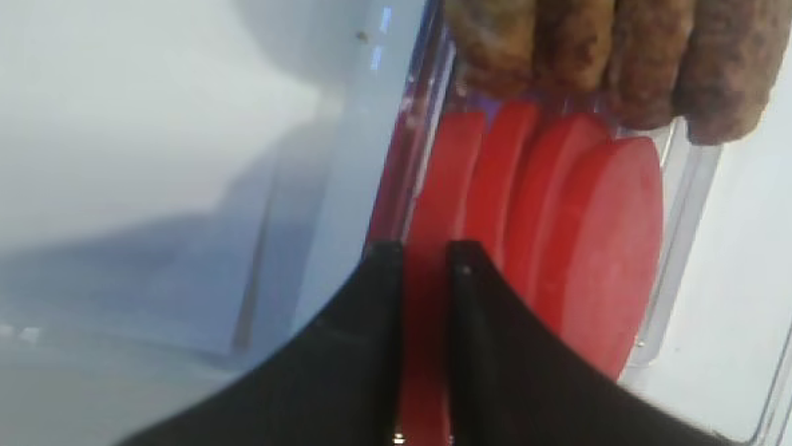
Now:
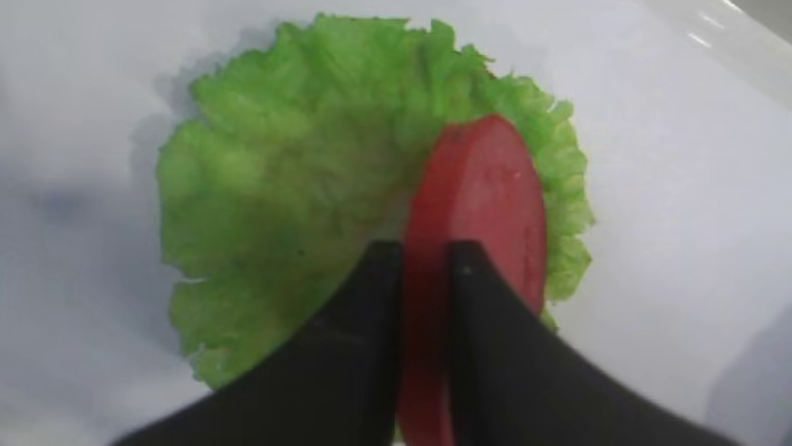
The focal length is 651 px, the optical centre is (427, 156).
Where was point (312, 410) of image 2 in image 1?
on the gripper
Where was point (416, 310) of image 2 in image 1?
moved
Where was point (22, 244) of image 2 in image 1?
out of view
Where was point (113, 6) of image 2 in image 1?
out of view
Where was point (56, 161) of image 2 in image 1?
out of view
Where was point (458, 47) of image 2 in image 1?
out of view
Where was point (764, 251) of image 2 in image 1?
out of view
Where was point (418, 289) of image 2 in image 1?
moved
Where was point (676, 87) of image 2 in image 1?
out of view
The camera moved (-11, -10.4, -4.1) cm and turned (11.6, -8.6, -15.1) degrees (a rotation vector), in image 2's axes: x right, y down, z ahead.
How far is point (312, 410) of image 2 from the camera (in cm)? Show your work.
In image 1: it moves with the camera, so can't triangulate
Depth by eye: about 6.4 cm
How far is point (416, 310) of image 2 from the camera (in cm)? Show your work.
In image 1: it moved, so can't triangulate
Depth by eye: about 11.7 cm
